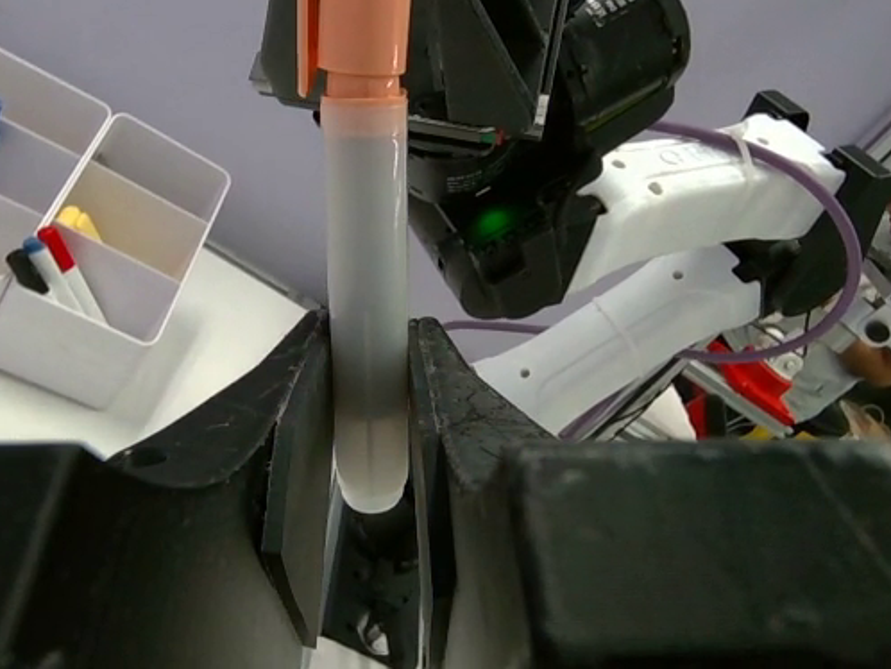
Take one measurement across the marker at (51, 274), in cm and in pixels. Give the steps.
Physical size ≈ 5.2 cm
Endpoints: (29, 237), (71, 308)
Apparent size = √((71 − 29)² + (308 − 237)²) = 82 px
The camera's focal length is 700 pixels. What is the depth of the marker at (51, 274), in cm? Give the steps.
Depth = focal length × physical size ÷ apparent size = 700 × 5.2 ÷ 82 = 44.4 cm
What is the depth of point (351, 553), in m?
0.112
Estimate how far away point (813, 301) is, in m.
0.445
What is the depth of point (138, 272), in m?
0.464
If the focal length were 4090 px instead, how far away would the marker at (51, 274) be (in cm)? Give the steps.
Depth = focal length × physical size ÷ apparent size = 4090 × 5.2 ÷ 82 = 259.4 cm
